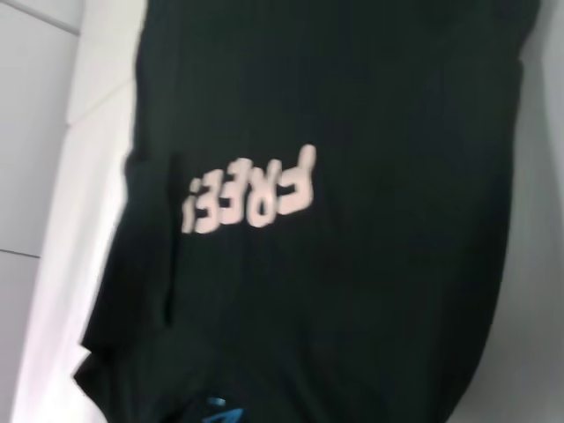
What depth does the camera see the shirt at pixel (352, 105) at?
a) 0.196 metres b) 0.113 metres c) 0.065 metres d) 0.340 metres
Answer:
d) 0.340 metres
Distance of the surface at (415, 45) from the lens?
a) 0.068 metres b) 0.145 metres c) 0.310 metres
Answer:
c) 0.310 metres
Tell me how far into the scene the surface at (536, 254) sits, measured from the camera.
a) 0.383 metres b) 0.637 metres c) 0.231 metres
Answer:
c) 0.231 metres
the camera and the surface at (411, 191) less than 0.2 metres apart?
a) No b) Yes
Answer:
a) No
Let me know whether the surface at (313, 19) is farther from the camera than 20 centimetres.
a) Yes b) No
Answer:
a) Yes
